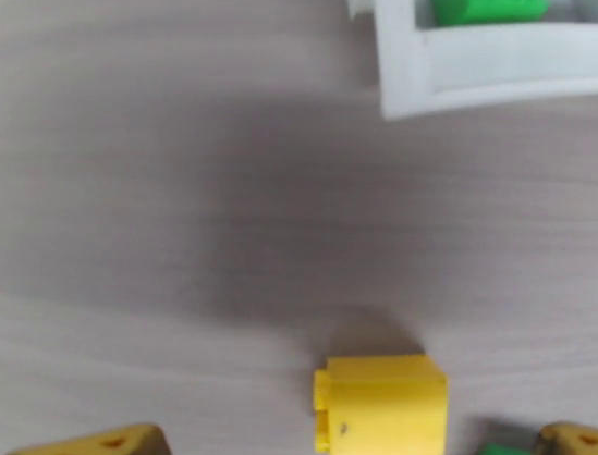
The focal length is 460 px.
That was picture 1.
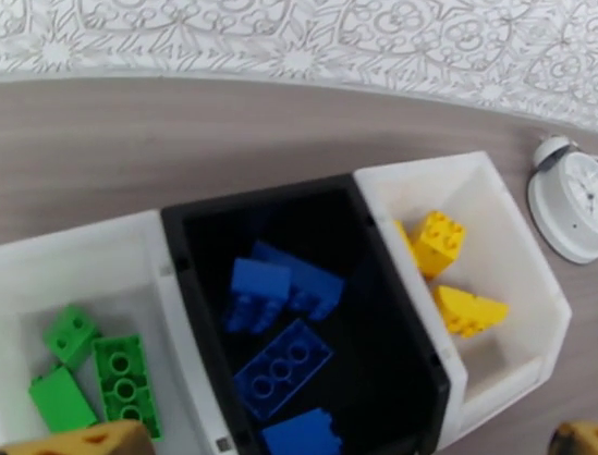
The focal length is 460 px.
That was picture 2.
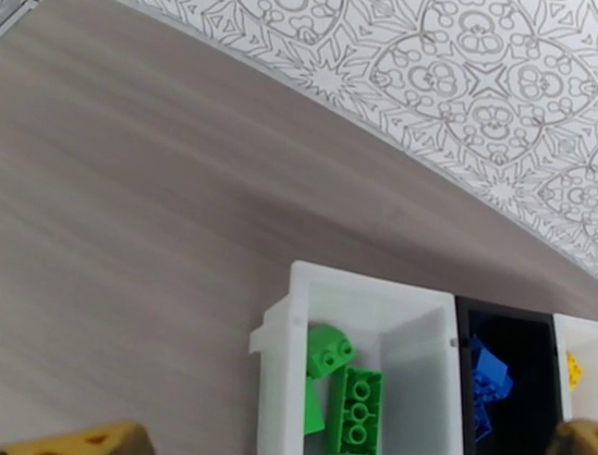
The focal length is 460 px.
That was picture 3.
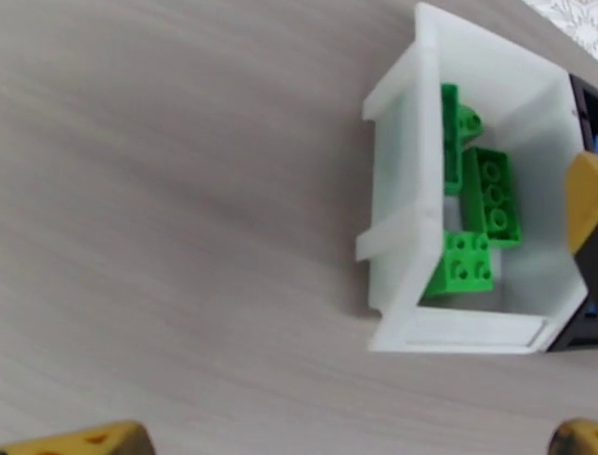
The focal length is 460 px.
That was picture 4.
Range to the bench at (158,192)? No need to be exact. 0.23 meters
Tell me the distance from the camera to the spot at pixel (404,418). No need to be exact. 0.24 meters
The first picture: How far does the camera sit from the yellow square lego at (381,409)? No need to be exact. 0.13 meters
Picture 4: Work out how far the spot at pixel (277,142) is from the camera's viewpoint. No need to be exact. 0.26 meters
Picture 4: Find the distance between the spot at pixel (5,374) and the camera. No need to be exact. 0.18 meters
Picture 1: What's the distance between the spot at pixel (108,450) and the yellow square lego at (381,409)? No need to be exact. 0.09 meters
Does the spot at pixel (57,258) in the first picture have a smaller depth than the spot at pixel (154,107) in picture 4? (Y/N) Y
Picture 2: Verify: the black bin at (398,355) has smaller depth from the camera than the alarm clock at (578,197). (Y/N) Y
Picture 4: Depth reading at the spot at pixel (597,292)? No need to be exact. 0.14 meters
